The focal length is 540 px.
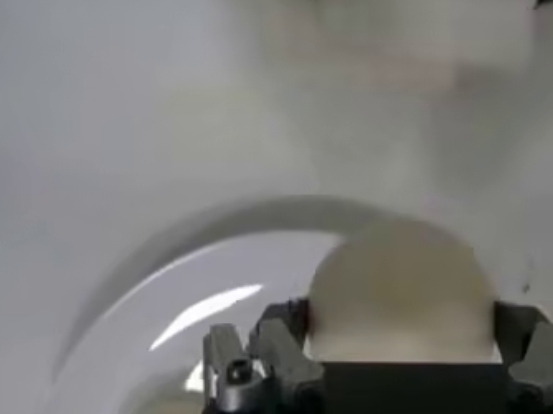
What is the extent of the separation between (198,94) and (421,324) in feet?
0.802

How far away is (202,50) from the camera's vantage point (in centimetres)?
39.5

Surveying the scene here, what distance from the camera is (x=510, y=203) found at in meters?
0.368

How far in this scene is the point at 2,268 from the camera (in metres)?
0.392

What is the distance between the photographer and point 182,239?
38.5 centimetres

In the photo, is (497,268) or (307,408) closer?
(307,408)

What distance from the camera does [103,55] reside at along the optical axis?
40.0 centimetres

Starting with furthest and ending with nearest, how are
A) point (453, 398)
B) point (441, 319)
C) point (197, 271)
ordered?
point (197, 271), point (441, 319), point (453, 398)

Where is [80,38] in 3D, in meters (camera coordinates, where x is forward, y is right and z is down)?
(0.403, -0.135, -0.118)

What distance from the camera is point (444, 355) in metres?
0.213

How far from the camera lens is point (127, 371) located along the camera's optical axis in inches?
14.41

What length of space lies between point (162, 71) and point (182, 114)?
0.112 ft

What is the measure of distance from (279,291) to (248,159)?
0.094 meters

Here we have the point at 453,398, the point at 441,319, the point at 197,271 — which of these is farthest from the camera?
the point at 197,271

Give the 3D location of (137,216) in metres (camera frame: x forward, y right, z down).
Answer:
(0.388, -0.091, 0.006)

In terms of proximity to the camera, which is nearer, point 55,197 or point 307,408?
point 307,408

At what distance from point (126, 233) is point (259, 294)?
10.0 cm

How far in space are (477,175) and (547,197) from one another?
0.054 meters

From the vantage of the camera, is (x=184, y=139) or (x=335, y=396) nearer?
(x=335, y=396)

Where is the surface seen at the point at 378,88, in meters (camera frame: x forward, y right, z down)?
(0.383, 0.074, -0.086)

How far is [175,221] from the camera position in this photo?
0.386 m

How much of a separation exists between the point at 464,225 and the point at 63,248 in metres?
0.273

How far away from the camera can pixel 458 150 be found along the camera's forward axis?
0.374 meters
